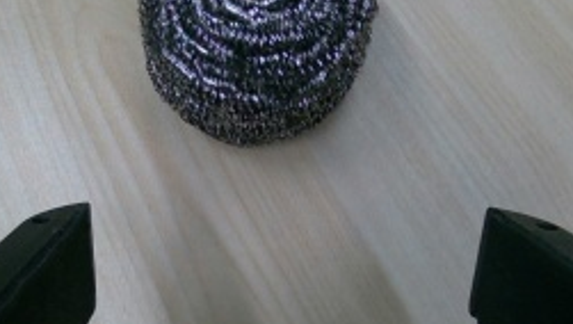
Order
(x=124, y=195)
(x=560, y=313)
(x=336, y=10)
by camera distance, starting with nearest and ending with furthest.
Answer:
(x=560, y=313)
(x=336, y=10)
(x=124, y=195)

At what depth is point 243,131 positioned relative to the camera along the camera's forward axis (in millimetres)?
125

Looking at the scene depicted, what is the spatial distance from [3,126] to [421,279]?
12.7 cm

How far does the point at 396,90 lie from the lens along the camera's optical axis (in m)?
0.15

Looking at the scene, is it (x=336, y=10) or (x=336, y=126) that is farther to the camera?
(x=336, y=126)

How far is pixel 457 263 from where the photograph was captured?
135 mm

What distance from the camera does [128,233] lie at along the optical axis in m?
0.13

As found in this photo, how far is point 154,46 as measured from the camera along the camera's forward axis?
115 mm

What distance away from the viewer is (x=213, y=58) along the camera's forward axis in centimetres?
10.9

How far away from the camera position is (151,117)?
14.3 cm

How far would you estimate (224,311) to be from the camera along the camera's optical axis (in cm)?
12.9

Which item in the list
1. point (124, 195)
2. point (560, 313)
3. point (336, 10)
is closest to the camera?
point (560, 313)

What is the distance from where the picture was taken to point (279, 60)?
0.358 feet

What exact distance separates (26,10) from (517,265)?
15.2 centimetres

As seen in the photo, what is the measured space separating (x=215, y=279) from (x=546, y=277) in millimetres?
80

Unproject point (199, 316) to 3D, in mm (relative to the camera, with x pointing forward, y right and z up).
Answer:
(129, -23, -41)

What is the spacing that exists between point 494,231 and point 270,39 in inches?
2.29

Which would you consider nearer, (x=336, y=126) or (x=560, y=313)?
(x=560, y=313)

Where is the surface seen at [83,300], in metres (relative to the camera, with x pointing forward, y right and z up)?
(0.083, -0.036, -0.024)

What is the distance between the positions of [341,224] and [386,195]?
15 mm

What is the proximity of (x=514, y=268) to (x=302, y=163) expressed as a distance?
6.7cm

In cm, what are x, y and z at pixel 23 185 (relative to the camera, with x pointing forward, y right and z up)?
(13.6, -7.6, -0.7)

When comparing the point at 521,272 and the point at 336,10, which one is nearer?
the point at 521,272
